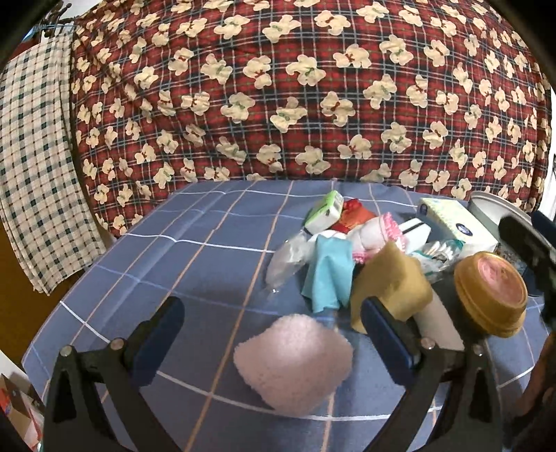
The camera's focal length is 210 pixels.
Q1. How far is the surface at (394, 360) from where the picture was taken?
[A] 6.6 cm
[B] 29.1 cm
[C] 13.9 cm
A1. A

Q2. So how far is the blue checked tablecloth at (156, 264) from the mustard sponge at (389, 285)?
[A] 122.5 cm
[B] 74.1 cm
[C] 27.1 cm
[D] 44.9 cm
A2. C

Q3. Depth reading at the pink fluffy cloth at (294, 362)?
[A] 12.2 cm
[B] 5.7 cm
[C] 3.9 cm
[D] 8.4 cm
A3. A

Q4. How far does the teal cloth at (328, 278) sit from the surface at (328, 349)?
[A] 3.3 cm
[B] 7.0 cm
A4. B

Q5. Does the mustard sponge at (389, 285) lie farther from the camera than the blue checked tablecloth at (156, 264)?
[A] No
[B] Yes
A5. A

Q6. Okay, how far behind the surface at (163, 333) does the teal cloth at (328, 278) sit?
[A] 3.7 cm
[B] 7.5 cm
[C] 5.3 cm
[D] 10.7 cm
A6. D

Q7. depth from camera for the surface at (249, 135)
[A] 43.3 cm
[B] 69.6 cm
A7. A

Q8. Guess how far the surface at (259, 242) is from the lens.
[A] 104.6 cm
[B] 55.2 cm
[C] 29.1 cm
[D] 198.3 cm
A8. C

